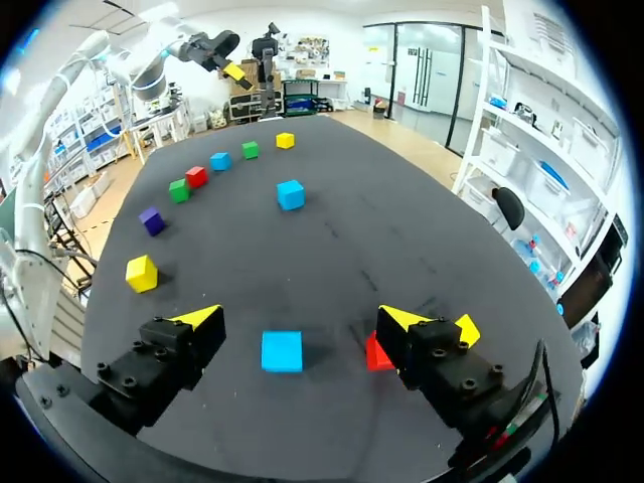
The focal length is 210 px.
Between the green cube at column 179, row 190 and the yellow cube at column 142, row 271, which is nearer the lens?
The yellow cube
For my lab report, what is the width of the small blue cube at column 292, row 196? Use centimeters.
3.7 centimeters
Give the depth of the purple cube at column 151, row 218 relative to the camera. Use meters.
0.256 meters
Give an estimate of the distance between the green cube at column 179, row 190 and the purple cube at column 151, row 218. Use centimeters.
8.3 centimeters
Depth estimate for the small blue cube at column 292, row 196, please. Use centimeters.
29.7 centimeters
